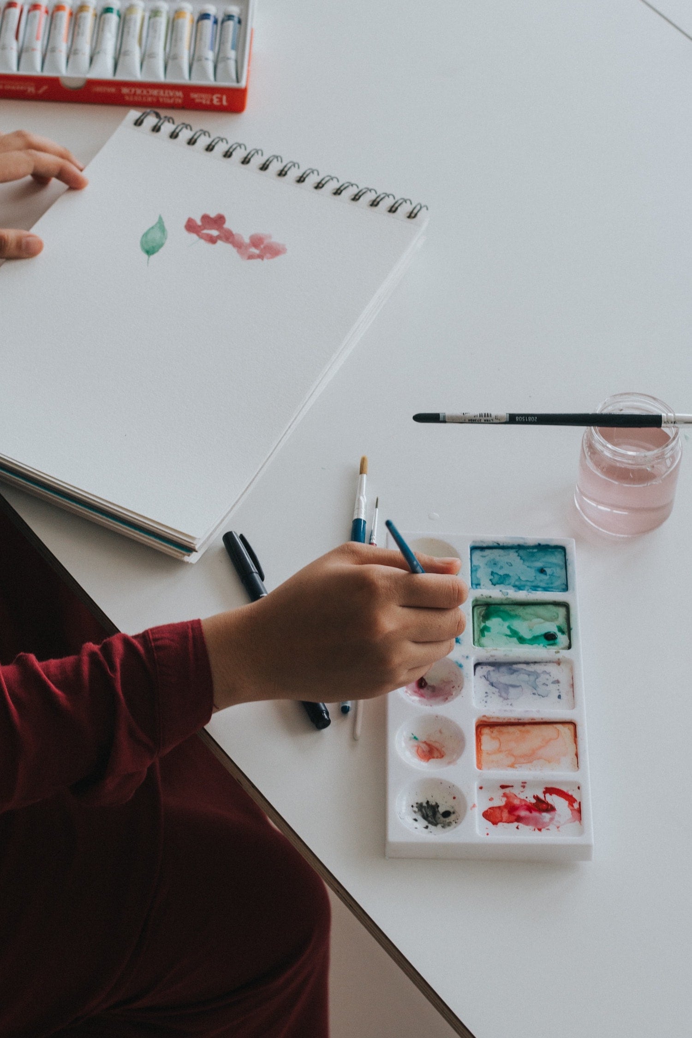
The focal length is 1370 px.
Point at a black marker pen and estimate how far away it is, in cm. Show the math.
Position in the image: (259, 592)
Edge pixels: (229, 532), (323, 727)
Size in pixels = √((323 - 229)² + (727 - 532)²) = 216 px
Real size ≈ 13.5 cm
Distance = focal length · real size / size in pixels = 1370 · 13.5 / 216 = 85.6 cm
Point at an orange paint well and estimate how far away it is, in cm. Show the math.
Position in the image: (527, 745)
Edge pixels: (476, 744), (576, 748)
Size in pixels = √((576 - 476)² + (748 - 744)²) = 100 px
Real size ≈ 5.7 cm
Distance = focal length · real size / size in pixels = 1370 · 5.7 / 100 = 78.1 cm
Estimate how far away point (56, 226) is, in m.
1.003
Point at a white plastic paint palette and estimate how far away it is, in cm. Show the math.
Position in the image: (496, 716)
Edge pixels: (474, 856), (521, 539)
Size in pixels = √((521 - 474)² + (856 - 539)²) = 320 px
Real size ≈ 18.5 cm
Distance = focal length · real size / size in pixels = 1370 · 18.5 / 320 = 79.2 cm
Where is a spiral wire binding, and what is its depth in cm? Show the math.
Position in the image: (283, 168)
Edge pixels: (138, 116), (420, 212)
Size in pixels = √((420 - 138)² + (212 - 116)²) = 298 px
Real size ≈ 22.3 cm
Distance = focal length · real size / size in pixels = 1370 · 22.3 / 298 = 102.5 cm
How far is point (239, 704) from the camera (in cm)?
80.8
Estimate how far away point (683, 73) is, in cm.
112.0
